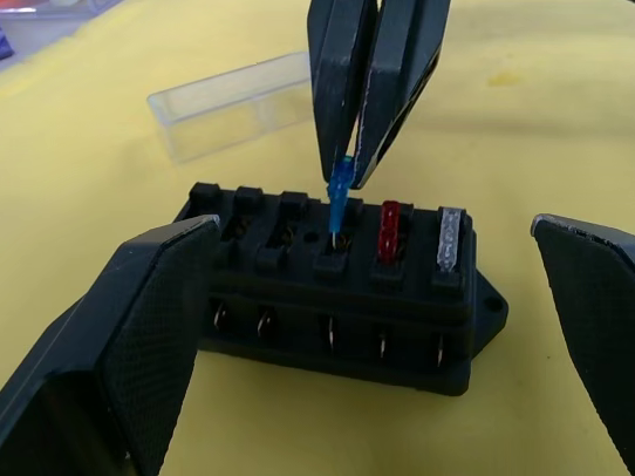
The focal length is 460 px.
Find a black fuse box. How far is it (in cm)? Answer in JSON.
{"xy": [311, 324], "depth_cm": 12.7}
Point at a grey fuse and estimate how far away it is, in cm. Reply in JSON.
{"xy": [450, 236], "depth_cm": 11.9}
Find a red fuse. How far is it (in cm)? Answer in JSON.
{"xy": [390, 226], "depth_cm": 12.4}
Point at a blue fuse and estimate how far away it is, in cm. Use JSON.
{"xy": [339, 201], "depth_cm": 11.8}
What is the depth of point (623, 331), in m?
0.070
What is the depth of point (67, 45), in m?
0.362
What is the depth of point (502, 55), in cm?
28.0
